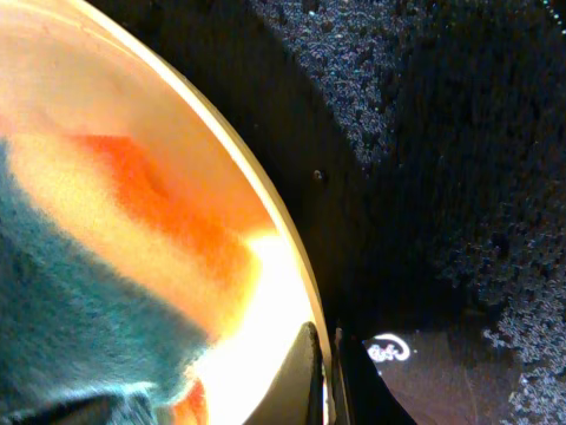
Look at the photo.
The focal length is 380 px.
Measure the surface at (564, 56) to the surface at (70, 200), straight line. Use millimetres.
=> 127
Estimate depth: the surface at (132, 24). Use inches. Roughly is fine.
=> 4
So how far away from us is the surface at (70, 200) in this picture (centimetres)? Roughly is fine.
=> 12
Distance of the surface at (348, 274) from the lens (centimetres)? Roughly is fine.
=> 10
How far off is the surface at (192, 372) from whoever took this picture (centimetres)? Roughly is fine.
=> 12
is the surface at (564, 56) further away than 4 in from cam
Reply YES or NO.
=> NO.
